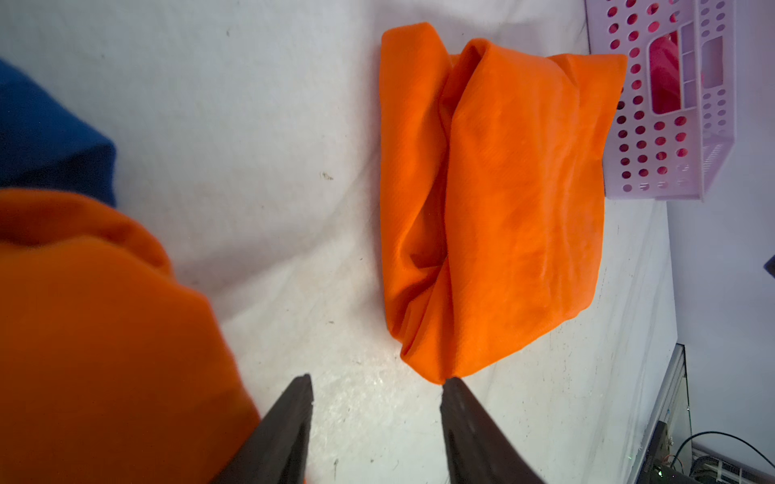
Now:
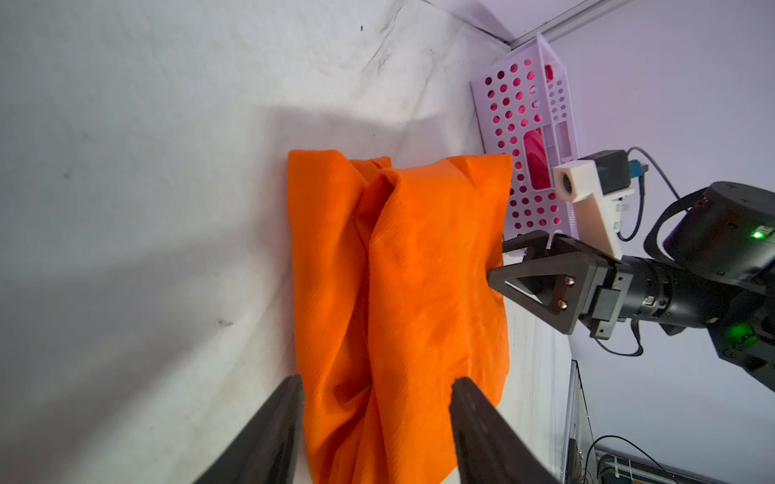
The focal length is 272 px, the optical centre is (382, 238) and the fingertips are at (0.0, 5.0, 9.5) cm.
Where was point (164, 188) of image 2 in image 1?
[287, 55]
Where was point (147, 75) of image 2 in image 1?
out of view
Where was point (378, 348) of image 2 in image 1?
[452, 217]
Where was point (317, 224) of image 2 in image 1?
[405, 94]
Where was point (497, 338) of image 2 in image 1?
[582, 260]
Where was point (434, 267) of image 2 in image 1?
[516, 149]
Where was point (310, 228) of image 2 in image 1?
[399, 102]
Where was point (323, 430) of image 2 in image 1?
[399, 281]
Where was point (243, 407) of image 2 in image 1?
[338, 247]
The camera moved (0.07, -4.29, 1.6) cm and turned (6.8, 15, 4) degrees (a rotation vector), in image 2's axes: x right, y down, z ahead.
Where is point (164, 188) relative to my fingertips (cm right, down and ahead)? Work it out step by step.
In image 1: (287, 55)
Lens distortion: small, but non-square pixels can throw off triangulation
Depth by eye ≈ 10.0 cm
Right of the camera = (x - centre x) * depth / focal length = (164 - 382) * 10.0 / 272 = -8.0 cm
Down from the camera = (y - centre y) * depth / focal length = (188 - 238) * 10.0 / 272 = -1.8 cm
From the fingertips = (right, down, depth) - fingertips = (-8.0, -1.8, 10.0) - (0.0, 5.0, 9.5) = (-8.0, -6.8, 0.5) cm
Would the fingertips close on that exact spot? no
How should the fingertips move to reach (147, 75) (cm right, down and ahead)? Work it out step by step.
In image 1: out of view, so can't triangulate
Depth by eye ≈ 10.0 cm
Right of the camera ≈ -8.6 cm
Down from the camera ≈ -5.6 cm
From the fingertips = (right, down, depth) - fingertips = (-8.6, -5.6, 10.0) - (0.0, 5.0, 9.5) = (-8.6, -10.6, 0.5) cm
Would the fingertips close on that exact spot? no
